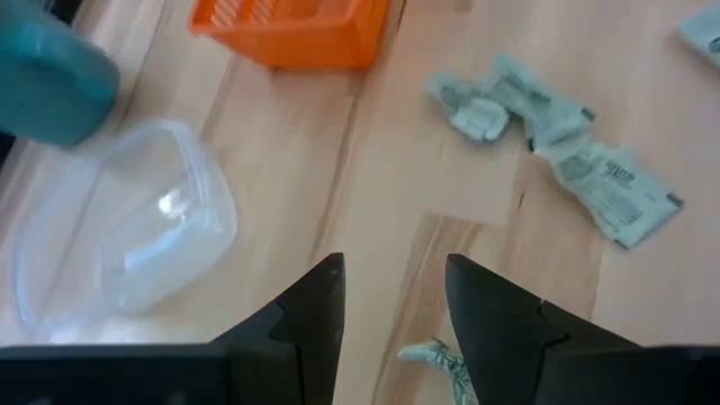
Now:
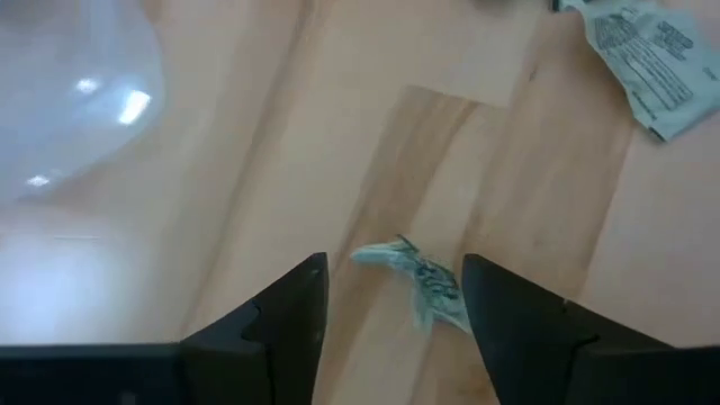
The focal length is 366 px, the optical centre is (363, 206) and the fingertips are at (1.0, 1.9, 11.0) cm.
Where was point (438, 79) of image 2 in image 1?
[448, 205]
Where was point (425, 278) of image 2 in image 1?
[457, 371]
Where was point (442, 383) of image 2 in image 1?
out of view
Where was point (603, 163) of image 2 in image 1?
[584, 268]
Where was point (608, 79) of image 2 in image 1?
[577, 203]
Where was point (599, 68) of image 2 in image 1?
[569, 194]
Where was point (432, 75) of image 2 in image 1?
[445, 203]
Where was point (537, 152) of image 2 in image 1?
[532, 261]
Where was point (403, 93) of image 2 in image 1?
[424, 217]
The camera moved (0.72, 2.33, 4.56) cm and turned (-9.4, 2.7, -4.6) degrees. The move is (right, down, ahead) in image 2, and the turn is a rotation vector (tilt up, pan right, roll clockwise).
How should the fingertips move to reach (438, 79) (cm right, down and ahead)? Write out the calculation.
Same point in image 1: (448, 205)
Lens distortion: small
With the camera's turn undone = (448, 205) rotated by (9.4, -2.7, 4.6) degrees = (433, 151)
Disparity in y = 151 - 79 = 72 px
Pixels from centre = 151 - 206 = -55 px
Depth = (focal length * move down - pixels from centre * move ahead) / disparity = (366 * 2.33 - (-55) * 4.56) / 72 = (852.78 - (-250.8)) / 72 = 1103.58 / 72 = 15.3 cm
Right of the camera = (x - centre x) * depth / focal length = (438 - 363) * 15.3 / 366 = 3.1 cm
Down from the camera = (y - centre y) * depth / focal length = (79 - 206) * 15.3 / 366 = -5.3 cm
From the fingertips = (right, down, depth) - fingertips = (3.1, -5.3, 15.3) - (1.0, 1.9, 11.0) = (2.1, -7.2, 4.3) cm
Would the fingertips close on that exact spot? no
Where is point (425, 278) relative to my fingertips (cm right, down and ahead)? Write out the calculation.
Same point in image 1: (457, 371)
Lens distortion: small
With the camera's turn undone = (457, 371) rotated by (9.4, -2.7, 4.6) degrees = (424, 308)
Disparity in y = 308 - 278 = 30 px
Pixels from centre = 308 - 206 = 102 px
Depth = (focal length * move down - pixels from centre * move ahead) / disparity = (366 * 2.33 - 102 * 4.56) / 30 = (852.78 - 465.12) / 30 = 387.66 / 30 = 12.9 cm
Right of the camera = (x - centre x) * depth / focal length = (425 - 363) * 12.9 / 366 = 2.2 cm
Down from the camera = (y - centre y) * depth / focal length = (278 - 206) * 12.9 / 366 = 2.5 cm
From the fingertips = (right, down, depth) - fingertips = (2.2, 2.5, 12.9) - (1.0, 1.9, 11.0) = (1.2, 0.6, 1.9) cm
Would the fingertips close on that exact spot? no
